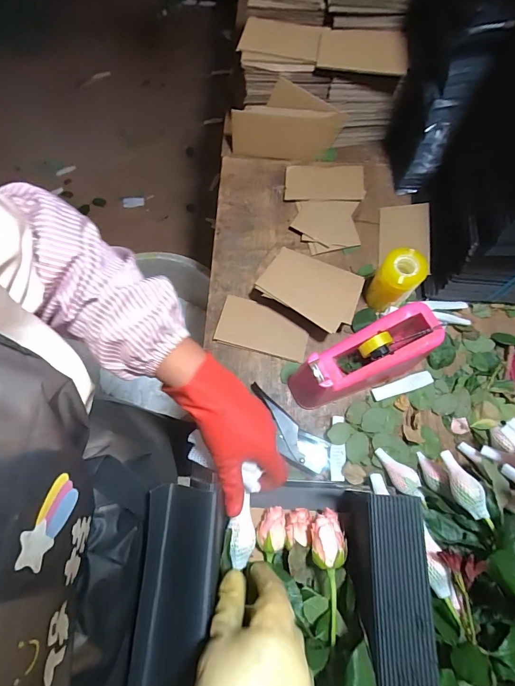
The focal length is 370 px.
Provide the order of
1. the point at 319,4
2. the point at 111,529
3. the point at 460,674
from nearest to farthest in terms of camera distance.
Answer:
the point at 111,529
the point at 460,674
the point at 319,4

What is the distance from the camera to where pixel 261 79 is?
60.6cm

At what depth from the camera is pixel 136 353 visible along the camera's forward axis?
0.35 meters

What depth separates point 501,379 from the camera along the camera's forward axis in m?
0.55

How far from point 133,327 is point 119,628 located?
0.26 metres

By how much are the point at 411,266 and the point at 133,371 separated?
15.51 inches

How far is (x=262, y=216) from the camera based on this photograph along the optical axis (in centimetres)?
65.7

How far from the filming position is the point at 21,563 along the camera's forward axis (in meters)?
0.18

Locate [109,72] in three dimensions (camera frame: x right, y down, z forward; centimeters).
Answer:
(-78.4, -143.4, 195.3)

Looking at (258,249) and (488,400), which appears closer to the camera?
(488,400)

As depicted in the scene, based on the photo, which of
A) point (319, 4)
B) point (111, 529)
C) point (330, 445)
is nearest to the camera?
point (111, 529)

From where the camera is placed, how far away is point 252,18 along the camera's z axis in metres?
0.62

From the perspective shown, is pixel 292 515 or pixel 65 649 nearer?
pixel 65 649

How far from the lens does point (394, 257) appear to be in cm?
51.3

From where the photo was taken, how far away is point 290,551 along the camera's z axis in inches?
14.97

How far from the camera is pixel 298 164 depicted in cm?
68.6

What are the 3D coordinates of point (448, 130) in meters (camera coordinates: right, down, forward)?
(0.283, -0.315, 0.550)

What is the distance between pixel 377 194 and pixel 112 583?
0.67 metres

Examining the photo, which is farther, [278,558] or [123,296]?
[278,558]

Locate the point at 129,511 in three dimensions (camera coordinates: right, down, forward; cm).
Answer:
(-11.8, 15.5, 33.7)

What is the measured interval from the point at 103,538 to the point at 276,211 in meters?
0.55

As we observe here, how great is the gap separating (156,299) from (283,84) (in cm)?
48.0

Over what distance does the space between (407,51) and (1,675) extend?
820mm
